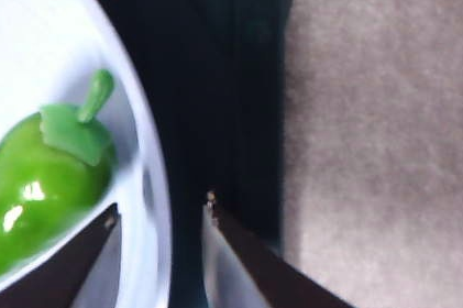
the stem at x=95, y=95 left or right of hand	left
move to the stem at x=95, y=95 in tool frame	18 mm to the left / 31 mm up / 9 mm forward
